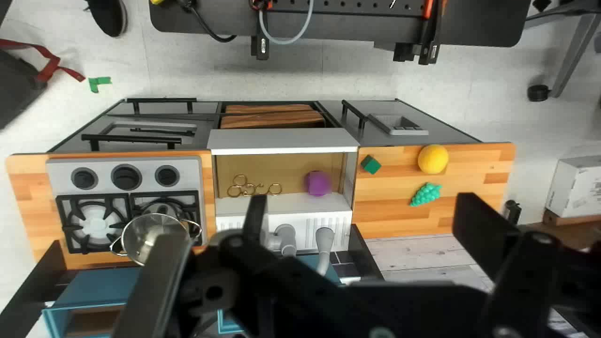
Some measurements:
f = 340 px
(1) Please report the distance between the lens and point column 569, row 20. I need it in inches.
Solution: 53.2 in
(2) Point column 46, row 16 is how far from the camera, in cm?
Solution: 107.7 cm
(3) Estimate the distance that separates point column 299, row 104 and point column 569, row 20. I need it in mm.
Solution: 1115 mm
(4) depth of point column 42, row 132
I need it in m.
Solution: 1.211 m
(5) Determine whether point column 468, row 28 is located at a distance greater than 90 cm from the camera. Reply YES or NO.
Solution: NO
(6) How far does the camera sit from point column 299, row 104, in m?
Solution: 1.276 m
